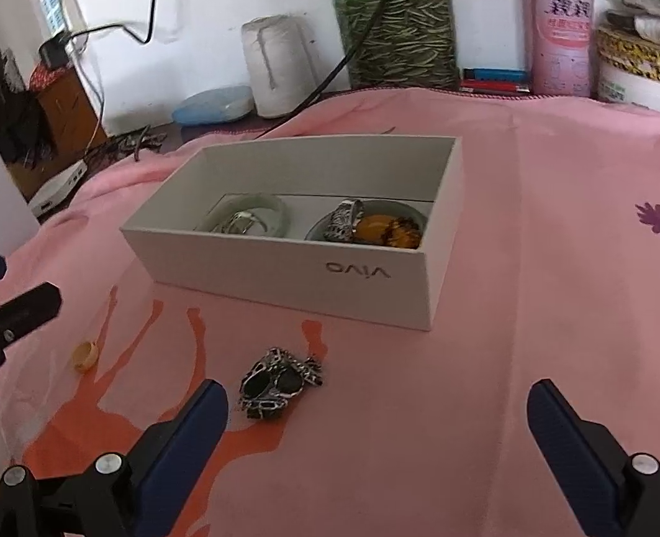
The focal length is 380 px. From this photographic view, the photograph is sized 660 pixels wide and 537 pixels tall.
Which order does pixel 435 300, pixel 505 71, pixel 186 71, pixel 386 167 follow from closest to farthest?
pixel 435 300 < pixel 386 167 < pixel 505 71 < pixel 186 71

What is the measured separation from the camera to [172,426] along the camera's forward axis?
82 mm

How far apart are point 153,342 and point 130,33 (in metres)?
0.47

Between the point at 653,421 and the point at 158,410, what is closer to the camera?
the point at 653,421

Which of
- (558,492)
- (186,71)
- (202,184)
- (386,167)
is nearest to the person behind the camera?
(558,492)

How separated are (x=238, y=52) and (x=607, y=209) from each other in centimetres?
45.8

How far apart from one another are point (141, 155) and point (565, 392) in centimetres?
48.2

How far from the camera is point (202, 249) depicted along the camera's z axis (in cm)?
18.3

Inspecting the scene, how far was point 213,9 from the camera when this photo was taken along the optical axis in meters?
0.40

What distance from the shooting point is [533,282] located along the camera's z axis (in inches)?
6.31

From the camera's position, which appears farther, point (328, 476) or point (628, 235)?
point (628, 235)

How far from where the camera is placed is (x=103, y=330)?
21.9 cm

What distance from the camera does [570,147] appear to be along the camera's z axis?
23.0 centimetres

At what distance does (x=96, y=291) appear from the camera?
9.92 inches

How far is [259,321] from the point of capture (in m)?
0.19

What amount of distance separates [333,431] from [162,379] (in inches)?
3.81

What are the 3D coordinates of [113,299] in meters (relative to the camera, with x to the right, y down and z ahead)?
(-0.155, 0.020, 0.239)

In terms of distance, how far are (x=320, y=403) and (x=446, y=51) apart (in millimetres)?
305

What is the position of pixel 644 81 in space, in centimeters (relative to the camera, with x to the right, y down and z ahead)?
(25.1, -16.0, 20.5)

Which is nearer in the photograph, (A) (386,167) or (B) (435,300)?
(B) (435,300)

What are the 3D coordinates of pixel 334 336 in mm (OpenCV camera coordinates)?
(2, 31, 171)

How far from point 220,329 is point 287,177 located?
0.11 m

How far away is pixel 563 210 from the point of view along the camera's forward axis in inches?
7.39
